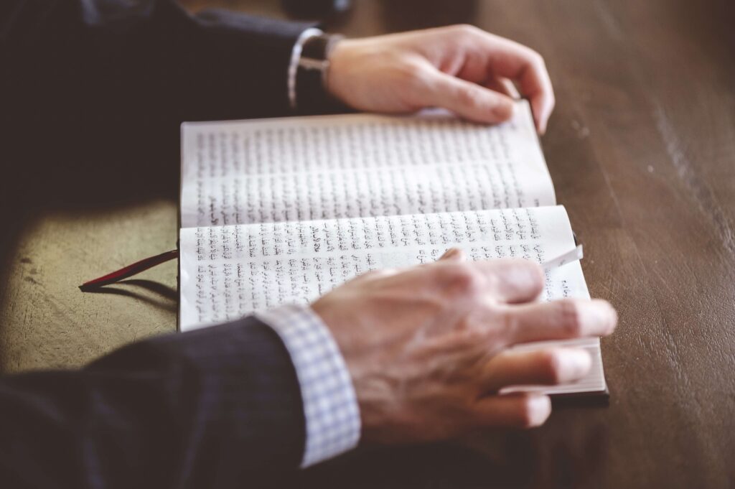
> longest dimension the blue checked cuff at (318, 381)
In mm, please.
Roughly 81 millimeters
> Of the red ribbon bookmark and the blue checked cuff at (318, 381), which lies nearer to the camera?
The blue checked cuff
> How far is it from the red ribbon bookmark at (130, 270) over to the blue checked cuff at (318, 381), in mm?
Roughly 174 millimeters
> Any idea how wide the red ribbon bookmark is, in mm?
Roughly 7 millimeters
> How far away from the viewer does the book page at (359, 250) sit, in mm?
Roughly 611 millimeters
